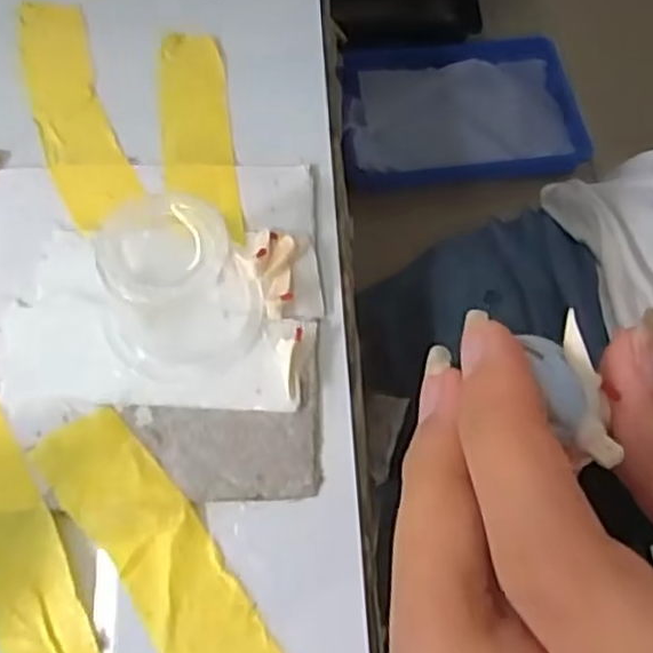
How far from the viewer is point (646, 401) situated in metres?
0.141

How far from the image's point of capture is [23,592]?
179mm

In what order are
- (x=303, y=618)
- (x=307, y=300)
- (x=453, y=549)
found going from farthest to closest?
(x=307, y=300), (x=303, y=618), (x=453, y=549)

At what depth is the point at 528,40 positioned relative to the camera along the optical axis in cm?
111.9

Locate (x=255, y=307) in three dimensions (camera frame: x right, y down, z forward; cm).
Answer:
(-1.8, -0.6, 19.7)

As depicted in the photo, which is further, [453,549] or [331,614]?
[331,614]

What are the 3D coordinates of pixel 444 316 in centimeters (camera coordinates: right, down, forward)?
(6.0, -0.6, 38.0)

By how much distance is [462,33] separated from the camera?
115.3 centimetres

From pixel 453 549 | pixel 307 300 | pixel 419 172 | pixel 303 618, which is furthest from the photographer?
pixel 419 172

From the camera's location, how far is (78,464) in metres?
0.184

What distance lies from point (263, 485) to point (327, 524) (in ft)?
0.057

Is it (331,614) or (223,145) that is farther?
(223,145)

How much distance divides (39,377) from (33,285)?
0.082ft

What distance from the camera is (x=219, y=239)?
6.63 inches

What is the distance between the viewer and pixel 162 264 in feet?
0.543

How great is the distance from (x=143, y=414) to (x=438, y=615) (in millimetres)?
95

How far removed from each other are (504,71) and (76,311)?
1072 millimetres

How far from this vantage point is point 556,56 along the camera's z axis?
1.114 metres

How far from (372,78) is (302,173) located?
97.1 centimetres

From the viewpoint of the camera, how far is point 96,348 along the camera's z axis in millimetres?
193

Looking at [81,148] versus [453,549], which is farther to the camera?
[81,148]

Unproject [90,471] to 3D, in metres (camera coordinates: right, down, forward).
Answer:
(-0.052, 0.031, 0.184)

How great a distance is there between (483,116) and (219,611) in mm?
1032
